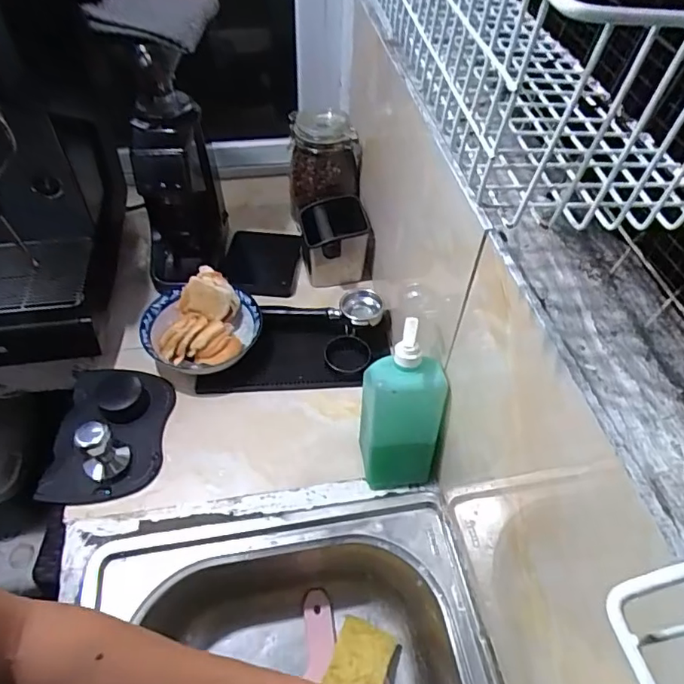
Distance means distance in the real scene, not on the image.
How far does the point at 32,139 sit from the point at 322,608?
74.0cm

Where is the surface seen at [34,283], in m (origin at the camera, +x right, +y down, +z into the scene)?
(-0.448, -0.085, 0.759)

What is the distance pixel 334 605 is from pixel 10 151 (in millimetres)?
763

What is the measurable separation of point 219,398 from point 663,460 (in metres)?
0.589

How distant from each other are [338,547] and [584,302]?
0.415 m

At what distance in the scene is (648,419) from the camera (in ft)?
1.088

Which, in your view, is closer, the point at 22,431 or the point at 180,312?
the point at 180,312

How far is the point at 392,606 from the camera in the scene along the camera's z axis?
2.340 ft

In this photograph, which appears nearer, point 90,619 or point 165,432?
point 90,619

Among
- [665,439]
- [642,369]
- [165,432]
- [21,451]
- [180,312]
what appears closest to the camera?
[665,439]

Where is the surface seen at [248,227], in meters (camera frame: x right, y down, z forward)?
(-0.187, -0.227, 1.037)

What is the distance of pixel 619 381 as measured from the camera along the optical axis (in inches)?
13.76

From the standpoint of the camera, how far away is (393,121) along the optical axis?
0.838 m

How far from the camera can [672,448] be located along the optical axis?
1.049 ft

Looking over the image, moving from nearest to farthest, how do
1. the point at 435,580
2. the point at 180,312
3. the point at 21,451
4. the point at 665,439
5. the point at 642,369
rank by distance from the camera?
the point at 665,439
the point at 642,369
the point at 435,580
the point at 180,312
the point at 21,451

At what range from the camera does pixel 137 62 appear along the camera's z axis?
782 mm

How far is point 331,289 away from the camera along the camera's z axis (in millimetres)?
925

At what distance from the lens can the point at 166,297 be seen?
2.666 ft

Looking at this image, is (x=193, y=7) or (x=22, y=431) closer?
(x=193, y=7)

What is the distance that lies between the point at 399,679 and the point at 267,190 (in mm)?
917

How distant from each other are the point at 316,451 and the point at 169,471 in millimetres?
197

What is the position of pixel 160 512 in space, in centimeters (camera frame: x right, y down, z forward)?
(-22.7, 21.4, 65.2)

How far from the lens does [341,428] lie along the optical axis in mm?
746
